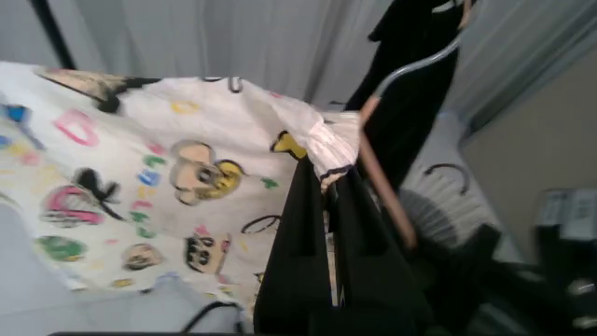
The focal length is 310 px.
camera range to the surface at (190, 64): 1.415 m.
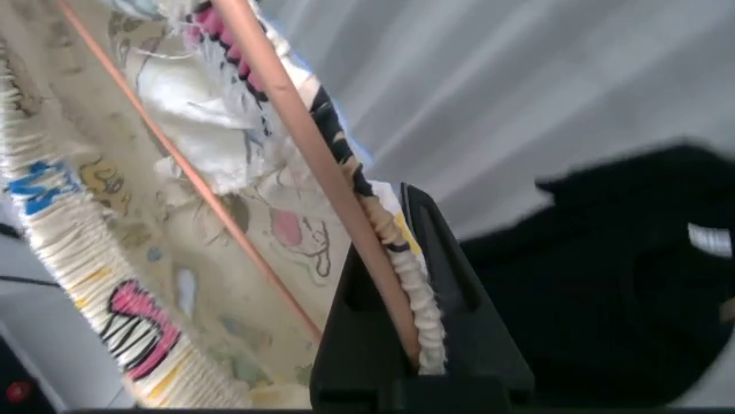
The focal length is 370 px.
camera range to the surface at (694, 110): 0.810 m.
